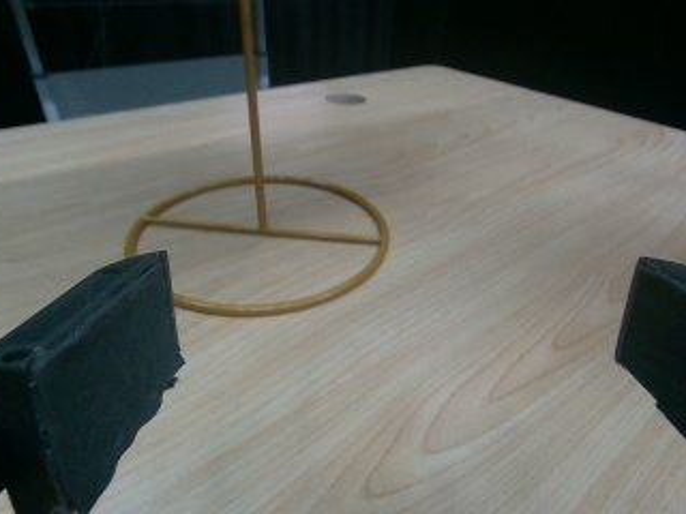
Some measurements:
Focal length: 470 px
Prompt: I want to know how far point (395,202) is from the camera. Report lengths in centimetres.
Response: 34.0

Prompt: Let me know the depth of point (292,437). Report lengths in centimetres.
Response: 17.6

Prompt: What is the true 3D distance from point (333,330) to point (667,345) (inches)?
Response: 6.3

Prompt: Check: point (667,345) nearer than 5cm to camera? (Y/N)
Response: N

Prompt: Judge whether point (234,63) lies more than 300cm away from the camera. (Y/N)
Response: N

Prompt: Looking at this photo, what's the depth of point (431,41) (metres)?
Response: 1.591

